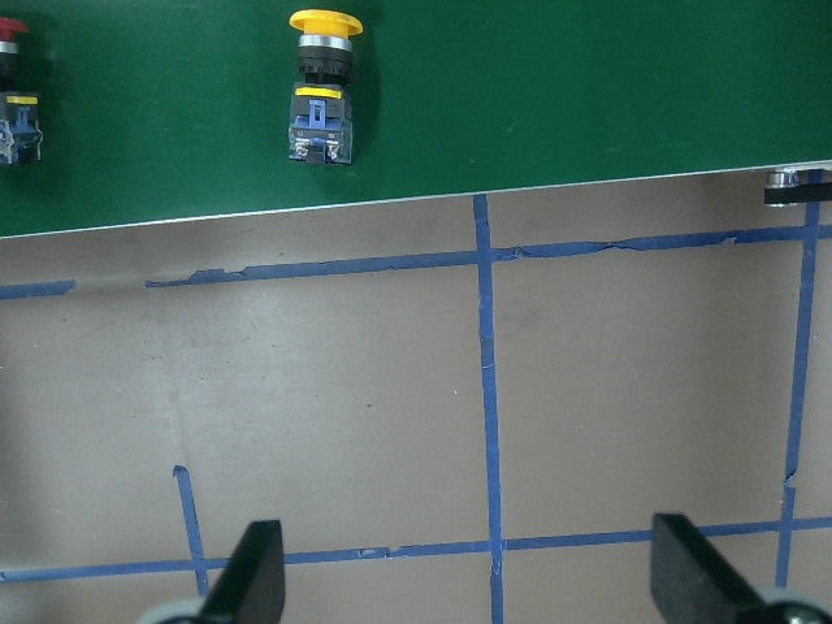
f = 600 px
**Question:** How far is it, along the gripper's heading, from the fingertips to the yellow button at (323, 91)?
**Answer:** 18.2 cm

**Question:** Find the gripper displacement, left-right and up-down in the camera view, that aligns it with the yellow button at (323, 91).
**Answer:** Left 6.4 cm / up 15.7 cm

